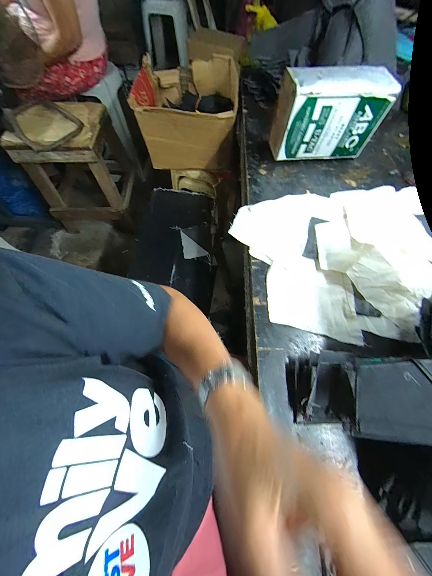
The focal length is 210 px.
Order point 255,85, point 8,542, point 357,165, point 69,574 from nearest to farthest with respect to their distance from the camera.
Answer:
point 8,542, point 69,574, point 357,165, point 255,85

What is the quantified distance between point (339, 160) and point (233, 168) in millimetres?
435

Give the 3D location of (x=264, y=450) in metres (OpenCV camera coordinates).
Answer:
(0.030, 0.100, 0.128)

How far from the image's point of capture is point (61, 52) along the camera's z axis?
3.183 feet

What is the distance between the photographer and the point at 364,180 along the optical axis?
547mm

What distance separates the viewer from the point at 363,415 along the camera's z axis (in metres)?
0.253

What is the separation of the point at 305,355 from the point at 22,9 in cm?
173.2

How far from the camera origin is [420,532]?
0.248 metres

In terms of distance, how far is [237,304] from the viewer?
1.175 meters

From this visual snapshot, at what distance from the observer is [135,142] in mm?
1354

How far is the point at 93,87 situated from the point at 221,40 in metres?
0.711

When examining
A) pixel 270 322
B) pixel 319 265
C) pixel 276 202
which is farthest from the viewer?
pixel 276 202

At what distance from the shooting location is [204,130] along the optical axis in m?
0.720

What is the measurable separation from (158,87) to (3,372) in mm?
1226

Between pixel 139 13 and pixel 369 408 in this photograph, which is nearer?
pixel 369 408

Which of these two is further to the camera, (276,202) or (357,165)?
(357,165)

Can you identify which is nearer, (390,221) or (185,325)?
(185,325)

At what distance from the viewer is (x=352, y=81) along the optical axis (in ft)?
1.418

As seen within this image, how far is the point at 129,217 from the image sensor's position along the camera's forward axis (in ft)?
4.464

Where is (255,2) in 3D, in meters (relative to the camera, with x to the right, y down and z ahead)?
(0.183, -1.311, 0.955)

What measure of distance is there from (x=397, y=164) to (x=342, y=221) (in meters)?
0.311

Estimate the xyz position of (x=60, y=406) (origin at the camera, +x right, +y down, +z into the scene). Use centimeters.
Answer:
(-11.1, 8.4, 14.8)

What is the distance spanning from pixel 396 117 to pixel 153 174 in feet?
4.522
